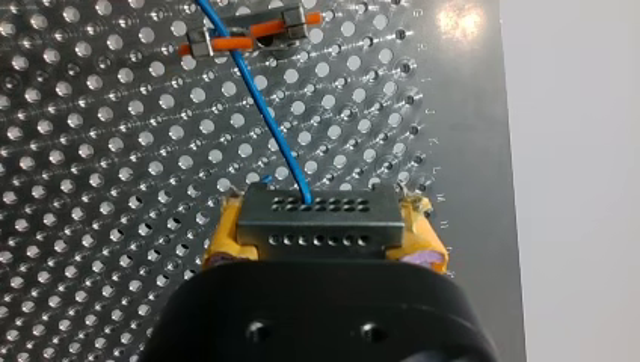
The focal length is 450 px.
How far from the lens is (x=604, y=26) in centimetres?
31.6

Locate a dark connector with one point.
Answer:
(317, 214)

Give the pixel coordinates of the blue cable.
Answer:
(264, 113)

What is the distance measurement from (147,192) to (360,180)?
14.9 centimetres

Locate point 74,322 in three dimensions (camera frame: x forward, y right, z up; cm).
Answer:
(33.5, -18.1, -9.4)

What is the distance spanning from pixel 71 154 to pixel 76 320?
126mm

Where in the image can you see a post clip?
[249,33]

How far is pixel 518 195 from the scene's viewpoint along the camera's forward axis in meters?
0.35

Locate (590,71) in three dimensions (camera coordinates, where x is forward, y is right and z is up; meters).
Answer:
(0.324, 0.191, 0.087)

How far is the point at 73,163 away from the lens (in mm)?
299

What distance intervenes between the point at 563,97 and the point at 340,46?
0.17 meters

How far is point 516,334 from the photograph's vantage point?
376mm

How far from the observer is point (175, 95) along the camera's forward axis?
11.52 inches

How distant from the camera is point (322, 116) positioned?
1.047 feet

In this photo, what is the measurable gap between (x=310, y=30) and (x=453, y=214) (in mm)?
169

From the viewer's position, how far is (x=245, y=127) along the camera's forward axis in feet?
1.00

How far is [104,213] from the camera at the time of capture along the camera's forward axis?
1.021 feet
